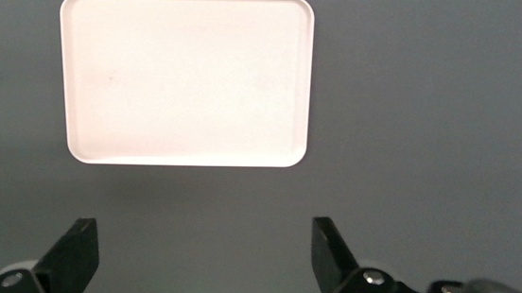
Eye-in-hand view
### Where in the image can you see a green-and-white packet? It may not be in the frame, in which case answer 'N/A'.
N/A

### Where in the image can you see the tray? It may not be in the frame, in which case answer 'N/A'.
(188, 80)

